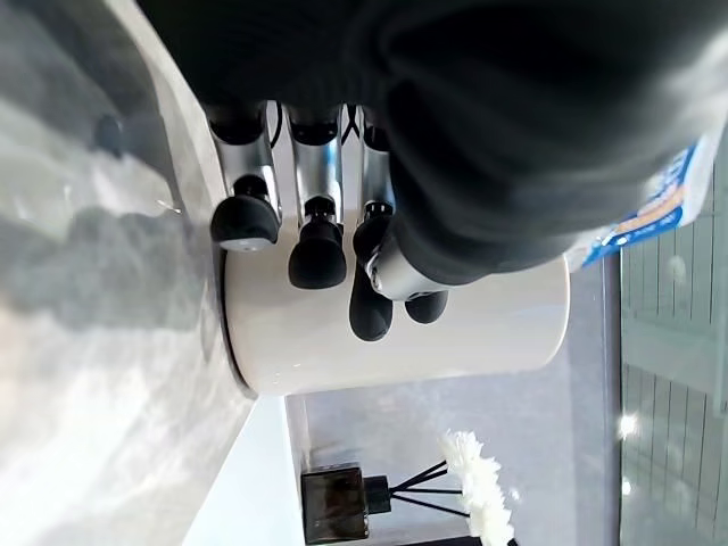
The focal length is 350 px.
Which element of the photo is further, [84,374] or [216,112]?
[216,112]

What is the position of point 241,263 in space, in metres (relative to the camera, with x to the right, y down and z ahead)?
(-0.057, -0.013, 0.157)

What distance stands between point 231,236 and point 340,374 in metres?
0.083

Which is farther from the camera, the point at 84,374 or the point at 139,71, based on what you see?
the point at 139,71

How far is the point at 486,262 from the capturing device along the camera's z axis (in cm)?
6.9

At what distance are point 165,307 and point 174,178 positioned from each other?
43 mm

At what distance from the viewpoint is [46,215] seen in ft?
0.208

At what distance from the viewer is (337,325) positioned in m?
0.160

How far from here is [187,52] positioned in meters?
0.062

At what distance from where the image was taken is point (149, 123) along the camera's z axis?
0.334 ft

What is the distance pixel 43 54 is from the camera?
64 millimetres

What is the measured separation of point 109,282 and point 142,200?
0.091 ft

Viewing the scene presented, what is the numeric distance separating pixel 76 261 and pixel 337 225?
0.097m

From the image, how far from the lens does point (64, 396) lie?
0.213 ft

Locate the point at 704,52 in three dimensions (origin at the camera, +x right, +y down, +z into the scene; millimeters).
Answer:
(33, -24, 35)

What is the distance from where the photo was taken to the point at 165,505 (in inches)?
3.79

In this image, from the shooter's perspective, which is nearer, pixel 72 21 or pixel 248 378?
pixel 72 21

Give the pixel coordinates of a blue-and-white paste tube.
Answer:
(660, 209)
